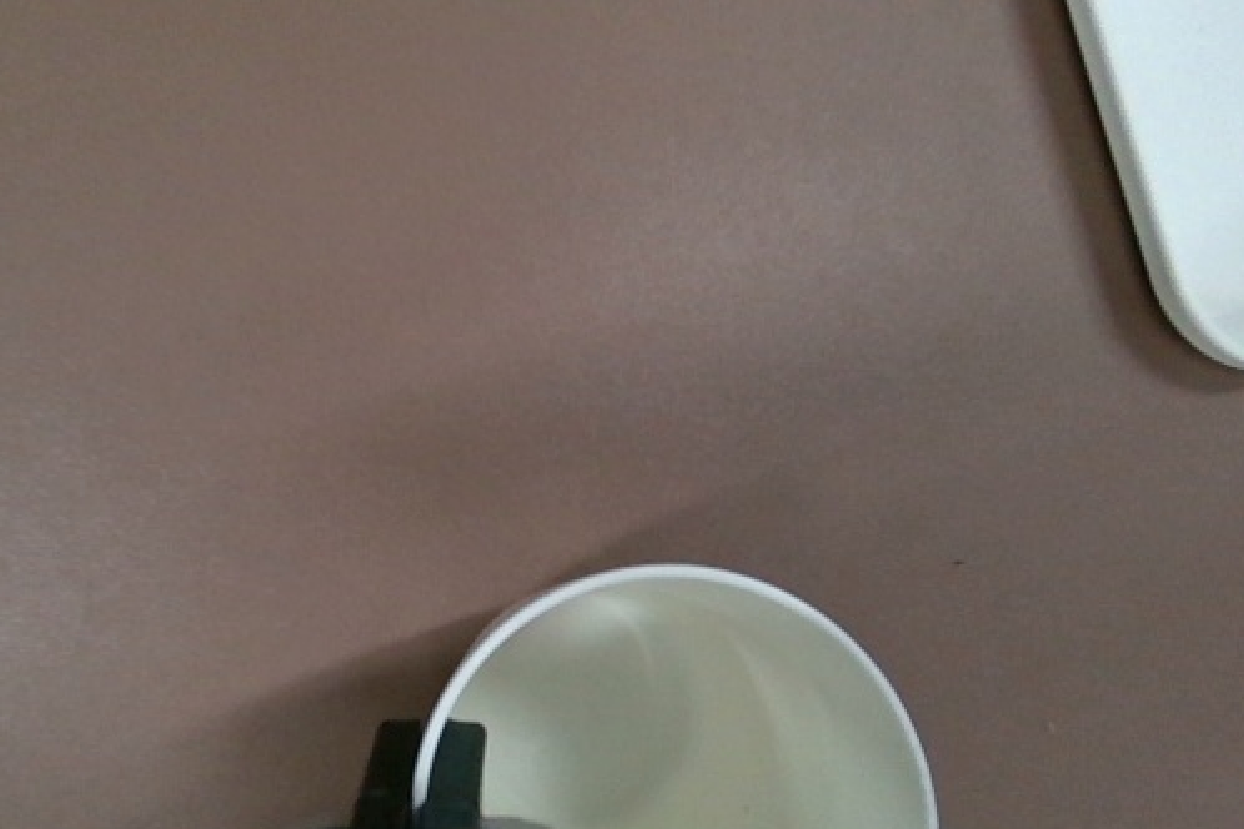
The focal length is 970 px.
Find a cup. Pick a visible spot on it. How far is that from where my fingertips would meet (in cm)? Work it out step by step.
Where the fingertips would meet: pixel (426, 813), depth ≈ 16.4 cm
Cup: pixel (683, 712), depth ≈ 20.8 cm
Ahead = object depth - fingertip depth = 20.8 - 16.4 = 4.4 cm
Right of the fingertips ≈ 5.2 cm
Down from the fingertips ≈ -0.5 cm
Distance = √(ahead² + right² + down²) = √(4.4² + 5.2² + (-0.5)²) = 6.8 cm
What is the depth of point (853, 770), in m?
0.161
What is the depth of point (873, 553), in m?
0.241
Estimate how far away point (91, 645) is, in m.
0.212
